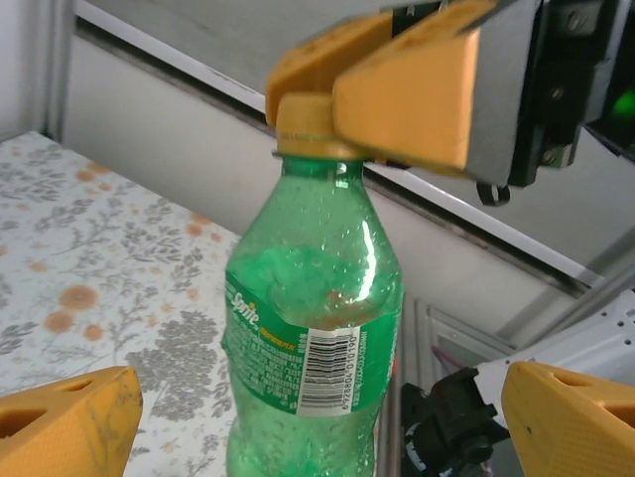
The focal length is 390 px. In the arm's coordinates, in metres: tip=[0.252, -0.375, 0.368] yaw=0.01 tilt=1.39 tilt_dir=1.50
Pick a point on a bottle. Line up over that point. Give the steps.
Bottle: pixel (313, 328)
Spot straight below the gripper: below the image
Offset right in the image ≈ -0.002 m
Offset up in the image ≈ 0.018 m
Image right, in the arm's axes = (cos(yaw), sin(yaw)) = (cos(0.01), sin(0.01)) = (1.000, 0.010)
Image up, in the arm's axes = (-sin(yaw), cos(yaw)) = (-0.010, 1.000)
Move = offset right * image right + offset up * image up = -0.002 * (1.000, 0.010) + 0.018 * (-0.010, 1.000) = (-0.002, 0.018) m
Goal = tip + move = (0.252, -0.375) + (-0.002, 0.018) = (0.250, -0.357) m
Distance to move = sqrt((-0.002)^2 + 0.018^2) = 0.018 m
Lined up before the move (within 0.02 m)? 0.018 < 0.02, so yes
